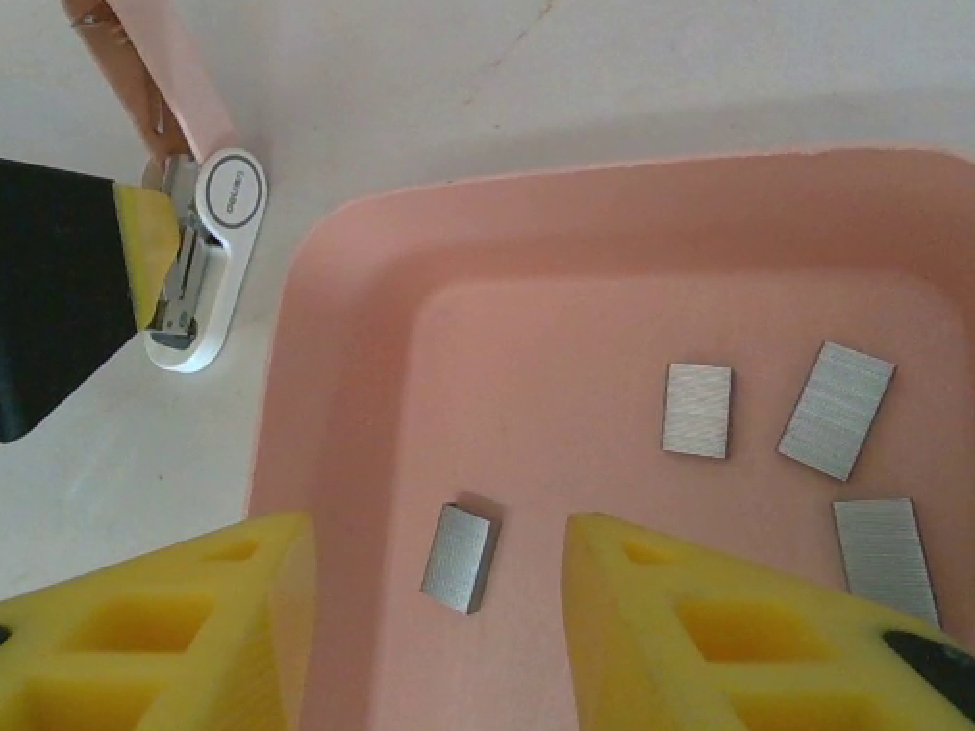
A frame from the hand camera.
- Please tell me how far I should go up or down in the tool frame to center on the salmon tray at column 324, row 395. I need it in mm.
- down by 25 millimeters
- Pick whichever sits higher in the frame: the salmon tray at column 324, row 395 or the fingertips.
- the salmon tray at column 324, row 395
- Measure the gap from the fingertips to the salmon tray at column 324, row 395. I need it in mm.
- 76 millimeters
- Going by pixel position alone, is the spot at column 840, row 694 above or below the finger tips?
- below
